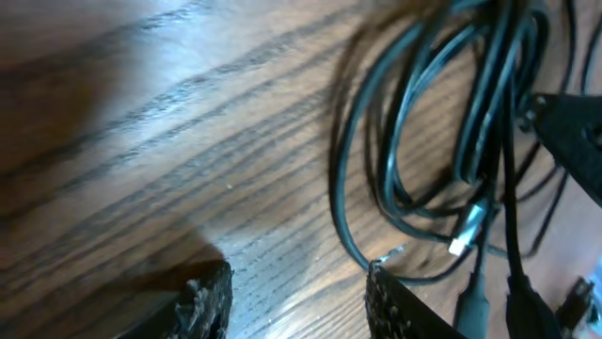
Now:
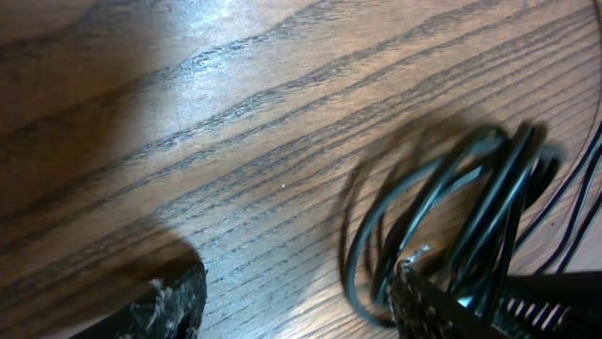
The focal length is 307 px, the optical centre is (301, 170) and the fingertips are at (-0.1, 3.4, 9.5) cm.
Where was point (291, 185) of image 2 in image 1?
[239, 185]
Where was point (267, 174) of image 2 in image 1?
[207, 175]
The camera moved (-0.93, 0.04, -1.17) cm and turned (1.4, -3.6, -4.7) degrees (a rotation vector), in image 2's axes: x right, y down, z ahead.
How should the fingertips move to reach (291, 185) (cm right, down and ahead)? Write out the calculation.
Same point in image 1: (239, 185)
Lens distortion: small
Without the rotation = (239, 185) rotated by (-1.4, 3.6, 4.7) degrees = (257, 188)
Disparity in x = 257 − 291 = -34 px
Pixels from centre = 257 − 301 = -44 px
Depth = (focal length × move right − pixels from centre × move ahead) ÷ disparity = (307 × (-0.93) − (-44) × (-1.17)) ÷ (-34) = (-285.51 − 51.48) ÷ (-34) = -336.99 ÷ (-34) = 9.9 cm
Right of the camera = (x − centre x) × depth ÷ focal length = (291 − 301) × 9.9 ÷ 307 = -0.3 cm
Down from the camera = (y − centre y) × depth ÷ focal length = (185 − 170) × 9.9 ÷ 307 = 0.5 cm
From the fingertips = (right, down, depth) − fingertips = (-0.3, 0.5, 9.9) − (-0.1, 3.4, 9.5) = (-0.2, -2.9, 0.4) cm
Would the fingertips close on that exact spot? no
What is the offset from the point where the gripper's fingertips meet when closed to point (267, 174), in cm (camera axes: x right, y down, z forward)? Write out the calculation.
Same point in image 1: (207, 175)
Lens distortion: small
Without the rotation = (207, 175) rotated by (-1.4, 3.6, 4.7) degrees = (227, 176)
Disparity in x = 227 − 267 = -40 px
Pixels from centre = 227 − 301 = -74 px
Depth = (focal length × move right − pixels from centre × move ahead) ÷ disparity = (307 × (-0.93) − (-74) × (-1.17)) ÷ (-40) = (-285.51 − 86.58) ÷ (-40) = -372.09 ÷ (-40) = 9.3 cm
Right of the camera = (x − centre x) × depth ÷ focal length = (267 − 301) × 9.3 ÷ 307 = -1.0 cm
Down from the camera = (y − centre y) × depth ÷ focal length = (174 − 170) × 9.3 ÷ 307 = 0.1 cm
From the fingertips = (right, down, depth) − fingertips = (-1.0, 0.1, 9.3) − (-0.1, 3.4, 9.5) = (-0.9, -3.3, -0.2) cm
Would the fingertips close on that exact spot? no
